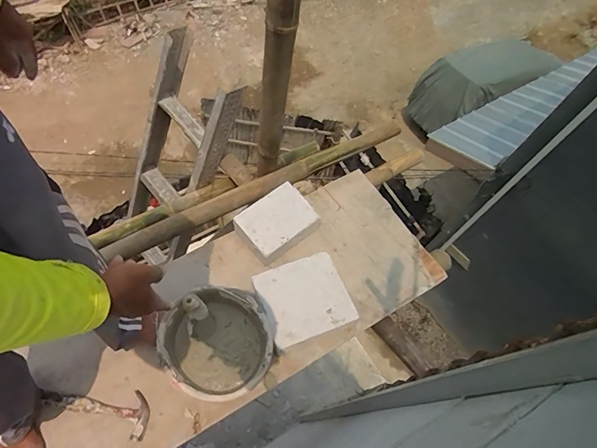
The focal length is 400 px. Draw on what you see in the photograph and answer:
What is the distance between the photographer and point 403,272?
3.702 ft

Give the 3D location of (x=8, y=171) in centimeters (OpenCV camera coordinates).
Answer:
(-34.4, -6.2, 45.1)

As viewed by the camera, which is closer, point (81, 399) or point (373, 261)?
point (81, 399)

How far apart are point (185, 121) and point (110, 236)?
0.46 m

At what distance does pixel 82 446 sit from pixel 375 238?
0.90m

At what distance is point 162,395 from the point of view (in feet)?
3.04

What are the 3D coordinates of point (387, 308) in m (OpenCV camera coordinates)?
(0.238, 0.227, 1.077)

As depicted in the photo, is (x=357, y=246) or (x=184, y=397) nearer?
(x=184, y=397)

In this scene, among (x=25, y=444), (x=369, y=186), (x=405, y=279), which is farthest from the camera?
(x=369, y=186)

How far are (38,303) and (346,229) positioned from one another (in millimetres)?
935

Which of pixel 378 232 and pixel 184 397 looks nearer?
pixel 184 397

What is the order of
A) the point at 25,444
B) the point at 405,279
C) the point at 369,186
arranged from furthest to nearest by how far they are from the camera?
1. the point at 369,186
2. the point at 405,279
3. the point at 25,444

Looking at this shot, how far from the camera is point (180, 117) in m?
1.36

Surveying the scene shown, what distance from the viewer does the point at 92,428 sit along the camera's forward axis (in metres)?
0.88

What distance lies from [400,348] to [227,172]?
79.1cm

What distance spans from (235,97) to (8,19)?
29.26 inches

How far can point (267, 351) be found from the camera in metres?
0.85

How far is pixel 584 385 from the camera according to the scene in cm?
37.3

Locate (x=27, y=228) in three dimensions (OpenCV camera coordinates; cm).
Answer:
(-35.2, 0.6, 49.6)

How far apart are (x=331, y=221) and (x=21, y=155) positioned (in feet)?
2.80

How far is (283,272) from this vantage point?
1.02 metres

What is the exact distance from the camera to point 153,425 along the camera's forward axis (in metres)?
0.89

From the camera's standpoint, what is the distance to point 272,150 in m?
1.15
